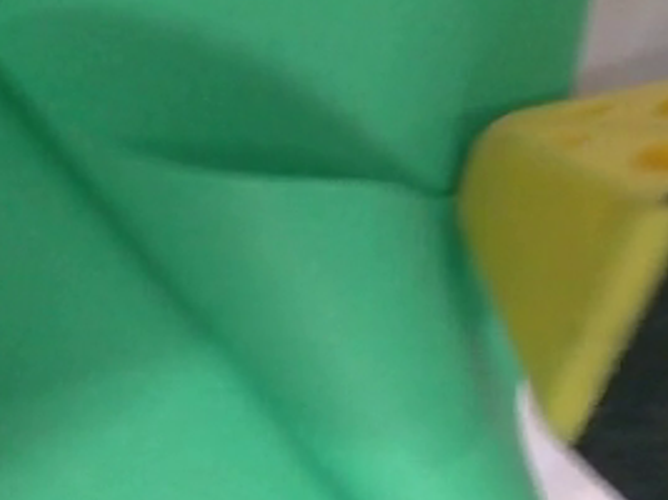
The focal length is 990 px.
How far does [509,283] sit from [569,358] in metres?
0.016

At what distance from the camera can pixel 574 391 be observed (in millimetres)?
113

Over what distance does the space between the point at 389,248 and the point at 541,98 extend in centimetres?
3.5

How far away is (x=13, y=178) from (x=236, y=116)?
0.091 ft

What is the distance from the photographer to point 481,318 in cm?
14.9

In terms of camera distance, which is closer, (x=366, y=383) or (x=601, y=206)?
(x=601, y=206)

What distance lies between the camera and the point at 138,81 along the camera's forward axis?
110mm

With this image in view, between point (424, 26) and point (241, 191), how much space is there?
0.035 meters

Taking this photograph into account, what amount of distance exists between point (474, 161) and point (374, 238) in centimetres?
1.8

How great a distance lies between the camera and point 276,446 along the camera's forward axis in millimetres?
135

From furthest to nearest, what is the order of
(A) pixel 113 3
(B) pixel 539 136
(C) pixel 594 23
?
1. (C) pixel 594 23
2. (B) pixel 539 136
3. (A) pixel 113 3

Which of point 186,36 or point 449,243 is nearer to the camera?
point 186,36

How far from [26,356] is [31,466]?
0.046 ft

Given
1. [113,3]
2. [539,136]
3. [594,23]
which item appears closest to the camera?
[113,3]

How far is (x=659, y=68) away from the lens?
0.535 ft

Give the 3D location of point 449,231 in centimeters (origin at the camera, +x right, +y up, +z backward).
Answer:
(1.6, 0.3, -14.2)

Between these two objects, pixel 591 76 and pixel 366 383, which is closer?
pixel 366 383

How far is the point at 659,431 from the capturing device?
0.110m

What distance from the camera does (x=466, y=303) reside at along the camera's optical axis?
0.146 m

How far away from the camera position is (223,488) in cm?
13.2

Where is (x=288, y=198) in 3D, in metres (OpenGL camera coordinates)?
(-0.006, 0.006, -0.121)

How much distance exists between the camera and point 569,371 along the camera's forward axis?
112 mm

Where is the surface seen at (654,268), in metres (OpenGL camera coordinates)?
(0.033, -0.002, -0.102)
